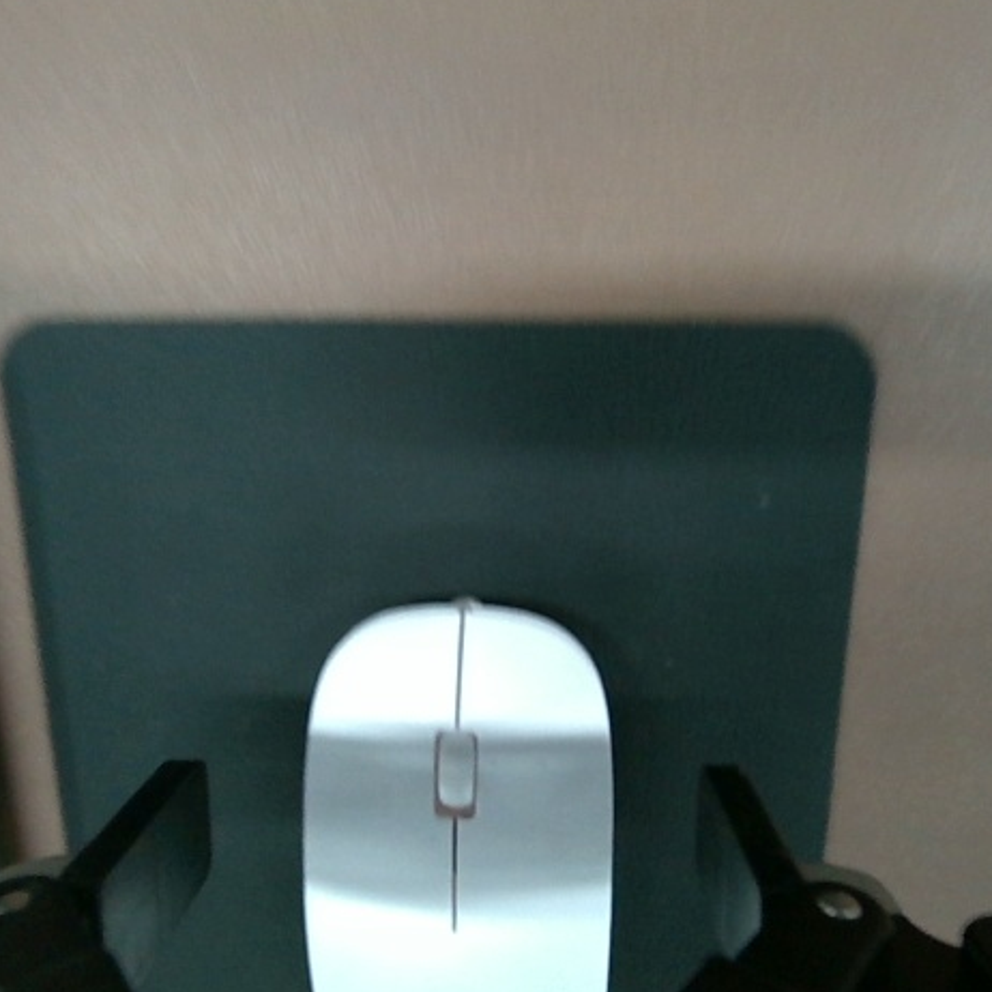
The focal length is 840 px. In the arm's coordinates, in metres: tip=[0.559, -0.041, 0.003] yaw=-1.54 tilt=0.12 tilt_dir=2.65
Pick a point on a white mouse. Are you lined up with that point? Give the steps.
White mouse: pixel (460, 799)
Going straight down, the gripper lands at: (452, 811)
Error right in the picture ≈ 0.002 m
Error up in the picture ≈ 0.007 m
Picture right, in the arm's axes = (cos(yaw), sin(yaw)) = (cos(-1.54), sin(-1.54)) = (0.031, -1.000)
Picture up, in the arm's axes = (-sin(yaw), cos(yaw)) = (1.000, 0.031)
Move = error right × picture right + error up × picture up = 0.002 × (0.031, -1.000) + 0.007 × (1.000, 0.031) = (0.007, -0.002) m
Goal = tip + move = (0.559, -0.041) + (0.007, -0.002) = (0.566, -0.043) m
Distance to move = √(0.007² + (-0.002)²) = 0.007 m
Lined up (within 0.02 m)? 0.007 < 0.02, so yes
